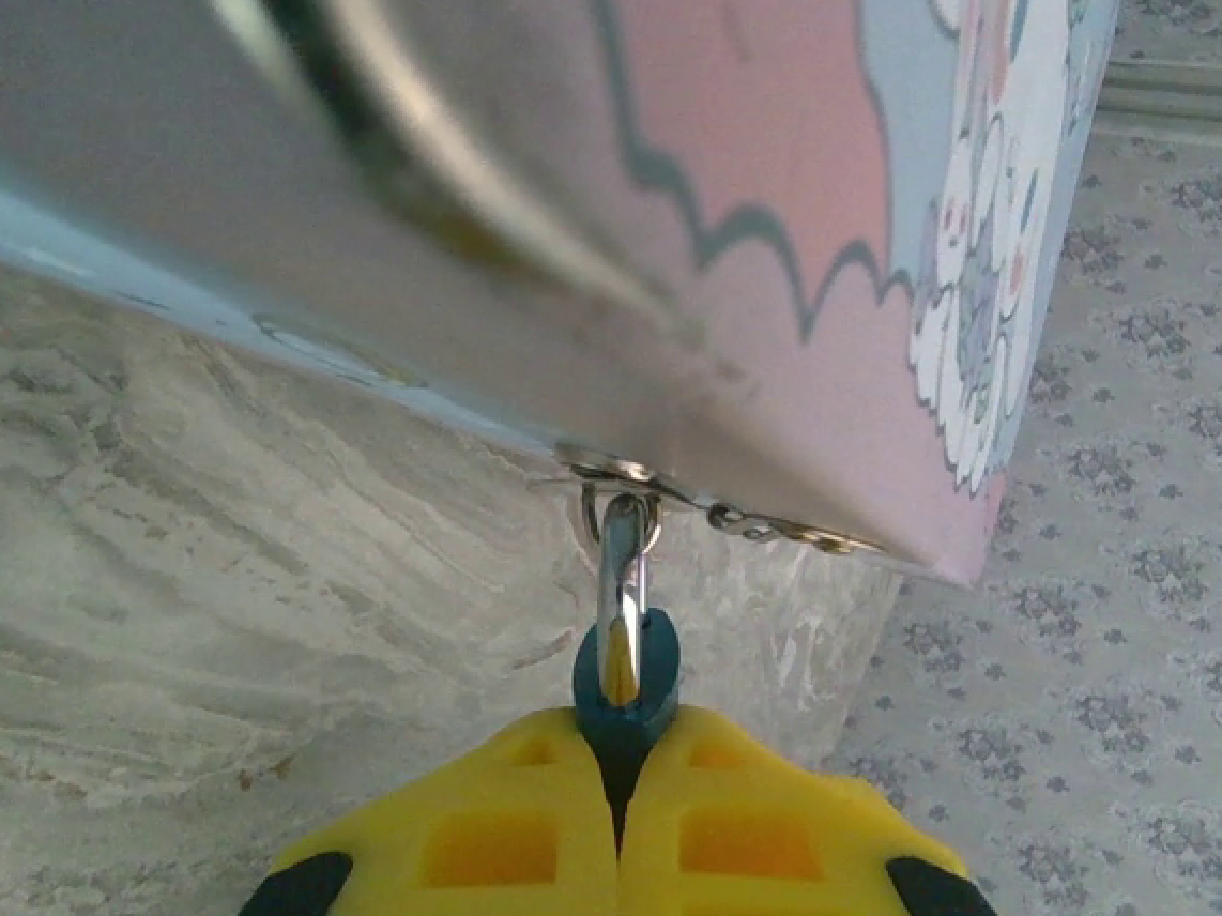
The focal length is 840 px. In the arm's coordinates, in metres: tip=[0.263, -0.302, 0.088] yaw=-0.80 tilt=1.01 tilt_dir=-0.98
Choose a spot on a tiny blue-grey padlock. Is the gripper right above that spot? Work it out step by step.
Tiny blue-grey padlock: pixel (593, 690)
Where the gripper would land: (204, 537)
Error right in the picture ≈ -0.003 m
Error up in the picture ≈ 0.016 m, after correcting for the viewing angle (in raw pixels, the point is below the landing spot)
Picture right, in the arm's axes = (cos(yaw), sin(yaw)) = (cos(-0.80), sin(-0.80)) = (0.697, -0.717)
Picture up, in the arm's axes = (-sin(yaw), cos(yaw)) = (0.717, 0.697)
Move = error right · picture right + error up · picture up = -0.003 · (0.697, -0.717) + 0.016 · (0.717, 0.697) = (0.009, 0.013) m
Target = tip + move = (0.263, -0.302) + (0.009, 0.013) = (0.272, -0.289) m
Distance to move = √(0.009² + 0.013²) = 0.016 m
Lined up (within 0.02 m)? 0.016 < 0.02, so yes
